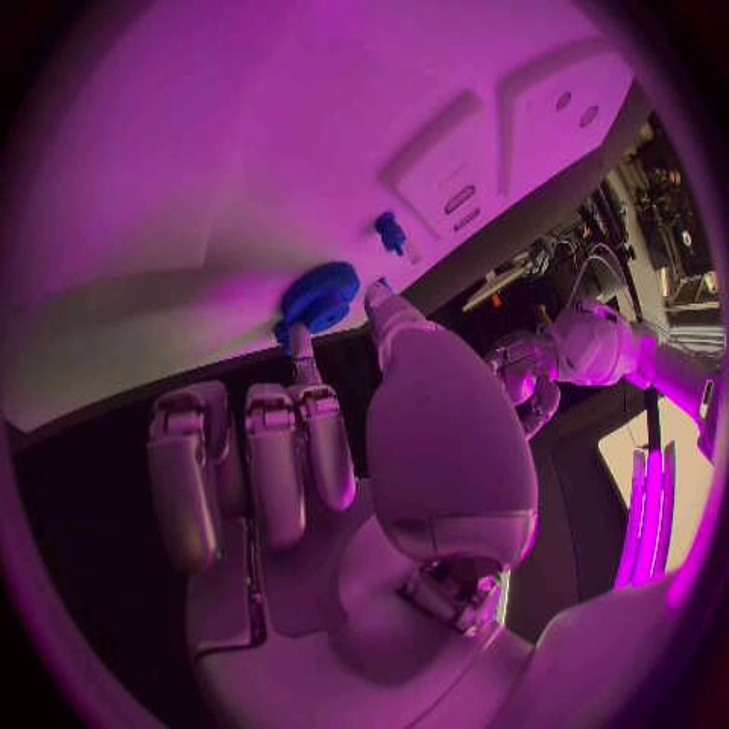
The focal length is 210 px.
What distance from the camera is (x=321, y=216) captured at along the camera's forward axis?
86 mm

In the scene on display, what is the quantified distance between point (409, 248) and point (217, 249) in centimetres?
12.2

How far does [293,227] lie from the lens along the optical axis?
82 mm

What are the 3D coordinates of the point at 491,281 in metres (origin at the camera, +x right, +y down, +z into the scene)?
(0.922, -0.460, 1.215)

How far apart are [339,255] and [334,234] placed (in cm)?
2.0

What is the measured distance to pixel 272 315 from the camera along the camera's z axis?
14.3 cm

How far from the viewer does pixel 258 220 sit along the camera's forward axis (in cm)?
6.8

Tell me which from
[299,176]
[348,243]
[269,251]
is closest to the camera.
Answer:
[299,176]

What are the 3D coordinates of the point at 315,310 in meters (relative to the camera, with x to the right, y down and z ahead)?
(-0.030, -0.029, 0.137)

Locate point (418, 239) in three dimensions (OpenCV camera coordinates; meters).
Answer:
(0.048, -0.082, 0.152)

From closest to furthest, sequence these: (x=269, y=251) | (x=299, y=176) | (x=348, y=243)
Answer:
(x=299, y=176) → (x=269, y=251) → (x=348, y=243)

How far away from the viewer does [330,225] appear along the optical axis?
0.311ft

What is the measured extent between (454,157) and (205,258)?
118 millimetres

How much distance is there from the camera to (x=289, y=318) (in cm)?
13.6

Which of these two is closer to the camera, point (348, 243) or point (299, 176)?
point (299, 176)

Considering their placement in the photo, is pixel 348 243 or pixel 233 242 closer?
pixel 233 242

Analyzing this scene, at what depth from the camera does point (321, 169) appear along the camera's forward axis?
6.3cm

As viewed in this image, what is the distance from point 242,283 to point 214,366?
100mm

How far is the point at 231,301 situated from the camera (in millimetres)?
100

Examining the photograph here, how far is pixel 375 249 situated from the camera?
13.9 centimetres

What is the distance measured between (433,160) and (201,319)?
0.14m

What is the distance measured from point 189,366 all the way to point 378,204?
6.44 inches

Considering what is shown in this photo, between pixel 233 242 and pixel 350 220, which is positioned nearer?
pixel 233 242
